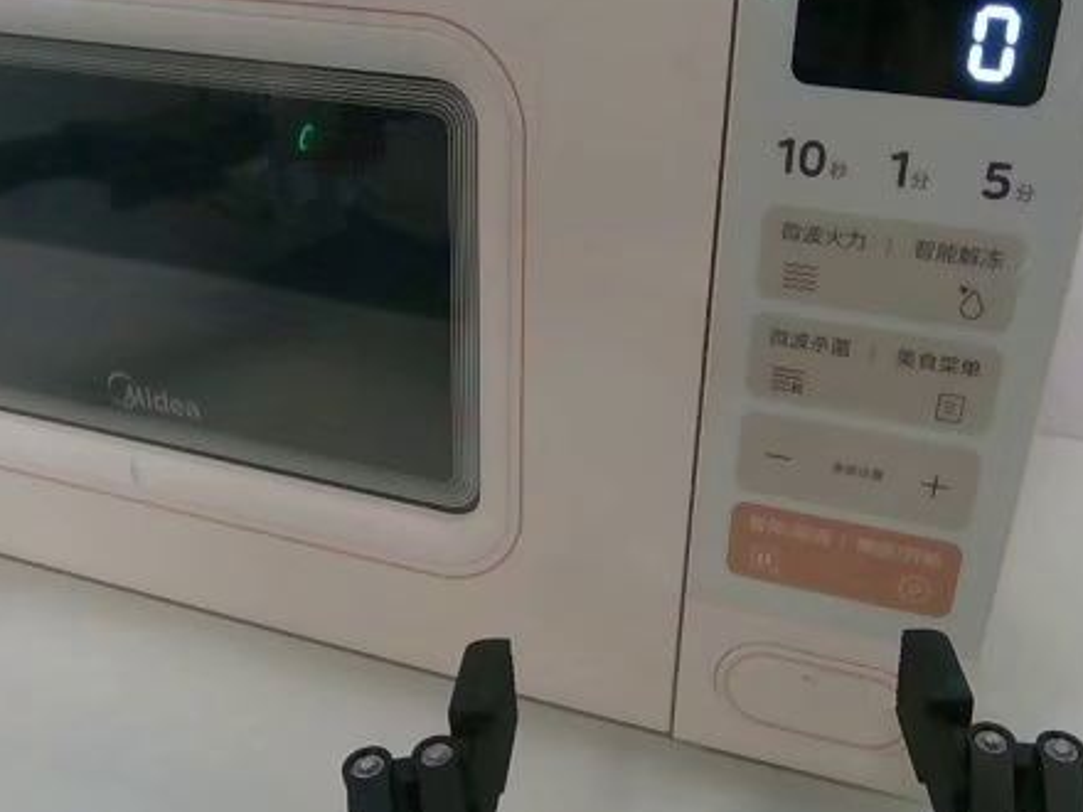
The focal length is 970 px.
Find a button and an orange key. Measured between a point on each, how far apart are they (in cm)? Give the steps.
Button: pixel (815, 685), depth ≈ 26.8 cm
Orange key: pixel (843, 559), depth ≈ 25.0 cm
Difference across the image ≈ 3.9 cm
Depth difference = 26.8 − 25.0 = 1.8 cm
Straight-line distance = √(difference across the image² + depth difference²) = √(3.9² + 1.8²) = 4.3 cm
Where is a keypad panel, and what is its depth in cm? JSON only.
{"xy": [902, 274], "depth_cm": 22.0}
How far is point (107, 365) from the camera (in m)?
0.309
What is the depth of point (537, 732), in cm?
30.8
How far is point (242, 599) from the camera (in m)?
0.327
